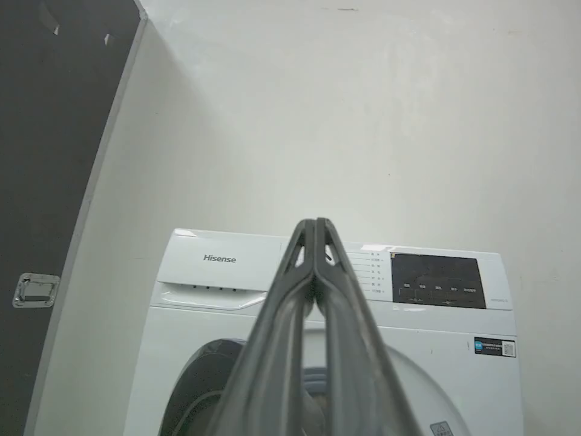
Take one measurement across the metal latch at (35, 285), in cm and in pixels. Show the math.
Actual span: about 11.3 cm
Opposite edges: (34, 308), (37, 273)
Apparent span = sqrt((37 - 34)^2 + (308 - 273)^2) = 35 px
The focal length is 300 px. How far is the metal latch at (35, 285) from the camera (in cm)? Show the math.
Distance from the camera = focal length * actual span / apparent span = 300 * 11.3 / 35 = 96.9 cm
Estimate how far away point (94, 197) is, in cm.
110.4
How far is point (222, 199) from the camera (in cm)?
108.3
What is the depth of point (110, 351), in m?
0.951
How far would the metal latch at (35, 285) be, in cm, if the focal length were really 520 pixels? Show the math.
Distance from the camera = focal length * actual span / apparent span = 520 * 11.3 / 35 = 167.9 cm
